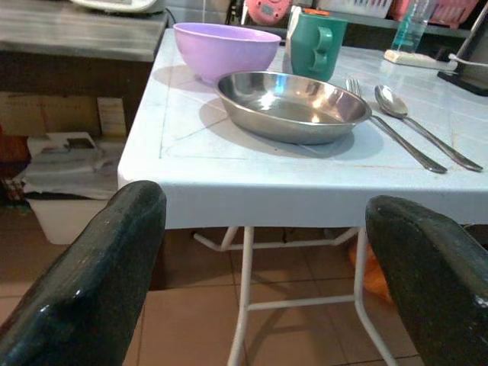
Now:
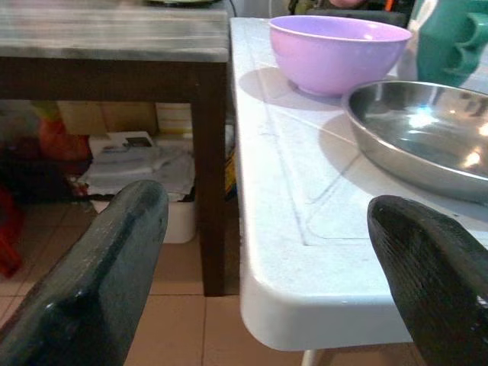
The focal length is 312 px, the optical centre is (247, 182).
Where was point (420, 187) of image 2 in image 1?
[258, 135]
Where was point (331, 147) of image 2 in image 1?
[207, 113]
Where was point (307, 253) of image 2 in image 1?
[159, 162]
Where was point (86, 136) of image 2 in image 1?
[24, 137]
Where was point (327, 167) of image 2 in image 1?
[198, 123]
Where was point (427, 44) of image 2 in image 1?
[296, 49]
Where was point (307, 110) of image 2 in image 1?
[200, 92]
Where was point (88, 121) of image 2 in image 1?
[28, 122]
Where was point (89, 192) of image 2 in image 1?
[25, 190]
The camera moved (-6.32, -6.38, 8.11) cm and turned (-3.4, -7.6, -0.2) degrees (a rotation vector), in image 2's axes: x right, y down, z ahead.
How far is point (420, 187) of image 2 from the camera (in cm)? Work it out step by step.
Match in image 1: (258, 135)
Lens distortion: small
Without the rotation = (258, 135) rotated by (3.4, 7.6, 0.2) degrees = (300, 115)
Shift in x = 300 − 420 = -120 px
Pixels from centre = 300 − 247 = 53 px
Depth = (focal length × move right − pixels from centre × move ahead) ÷ shift = (312 × (-6.32) − 53 × 8.11) ÷ (-120) = (-1971.84 − 429.83) ÷ (-120) = -2401.67 ÷ (-120) = 20.0 cm
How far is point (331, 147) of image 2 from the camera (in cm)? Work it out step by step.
Match in image 1: (207, 113)
Lens distortion: small
Without the rotation = (207, 113) rotated by (3.4, 7.6, 0.2) degrees = (249, 94)
Shift in x = 249 − 331 = -82 px
Pixels from centre = 249 − 247 = 2 px
Depth = (focal length × move right − pixels from centre × move ahead) ÷ shift = (312 × (-6.32) − 2 × 8.11) ÷ (-82) = (-1971.84 − 16.22) ÷ (-82) = -1988.06 ÷ (-82) = 24.2 cm
